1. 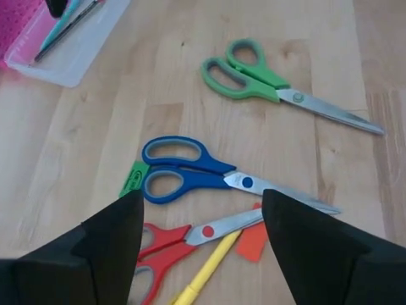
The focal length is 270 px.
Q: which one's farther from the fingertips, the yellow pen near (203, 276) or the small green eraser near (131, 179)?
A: The small green eraser.
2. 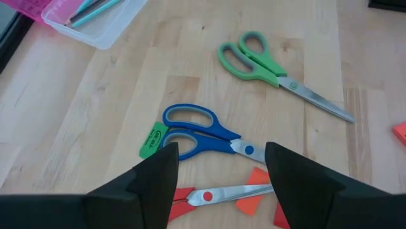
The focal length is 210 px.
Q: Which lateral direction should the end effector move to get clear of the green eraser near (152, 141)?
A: Right.
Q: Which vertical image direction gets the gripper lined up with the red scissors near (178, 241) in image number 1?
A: Down.
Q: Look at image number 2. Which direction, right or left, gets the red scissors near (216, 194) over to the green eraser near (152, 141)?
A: Left.
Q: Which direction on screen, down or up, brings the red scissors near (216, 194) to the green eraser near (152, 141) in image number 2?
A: Up.
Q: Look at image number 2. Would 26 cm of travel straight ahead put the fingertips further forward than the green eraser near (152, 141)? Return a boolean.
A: True
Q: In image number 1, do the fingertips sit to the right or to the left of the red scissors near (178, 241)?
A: Right.
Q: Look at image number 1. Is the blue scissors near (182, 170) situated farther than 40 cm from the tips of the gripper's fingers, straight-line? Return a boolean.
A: False
